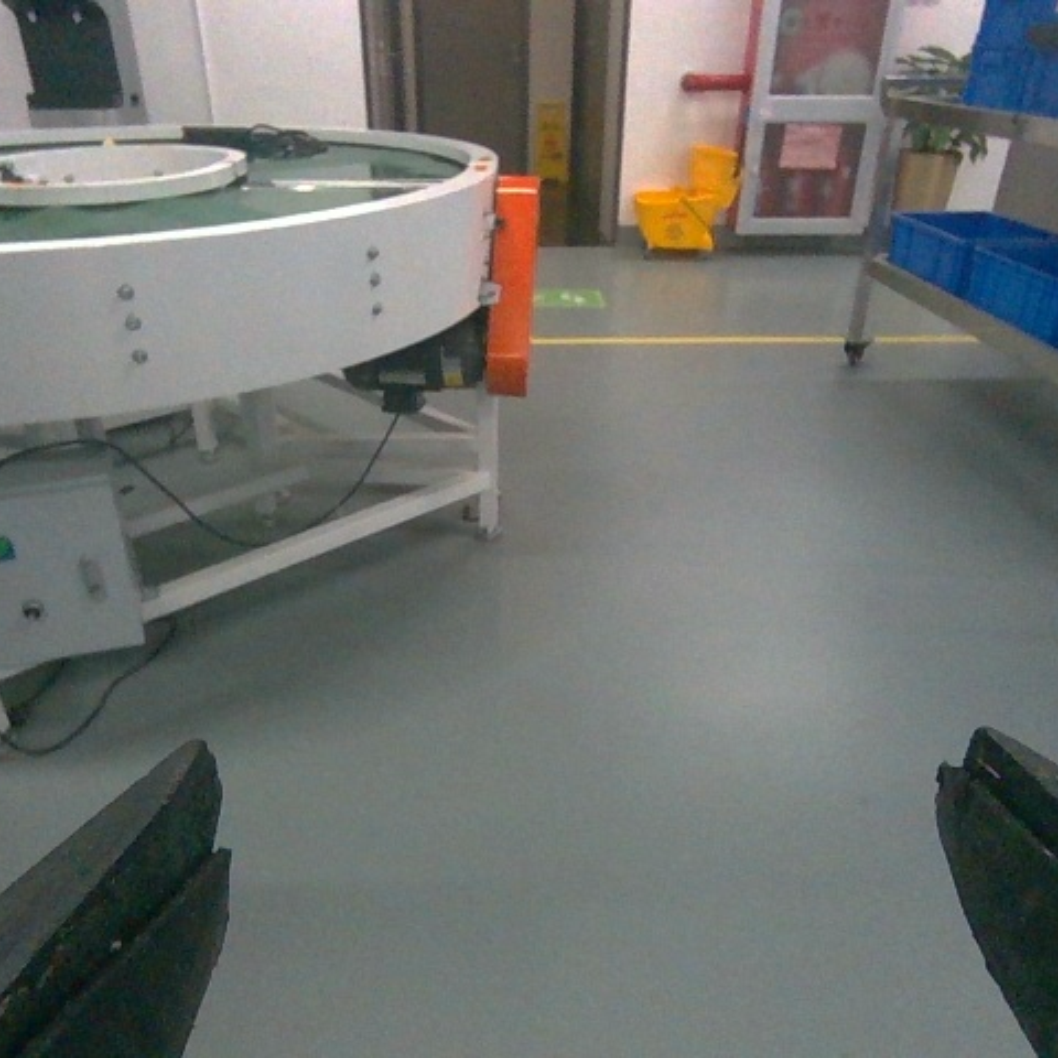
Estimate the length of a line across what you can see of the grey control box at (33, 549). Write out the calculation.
Physical size ≈ 33.6 cm
Edge pixels: (12, 466), (62, 658)
Size in pixels = √((62 − 12)² + (658 − 466)²) = 198 px
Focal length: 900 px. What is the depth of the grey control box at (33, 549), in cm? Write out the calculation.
Distance = focal length × physical size ÷ size in pixels = 900 × 33.6 ÷ 198 = 152.7 cm
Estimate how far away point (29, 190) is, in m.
1.602
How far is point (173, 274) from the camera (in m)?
1.233
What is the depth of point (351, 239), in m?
1.385
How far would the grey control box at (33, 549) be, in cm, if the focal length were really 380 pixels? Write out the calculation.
Distance = focal length × physical size ÷ size in pixels = 380 × 33.6 ÷ 198 = 64.5 cm
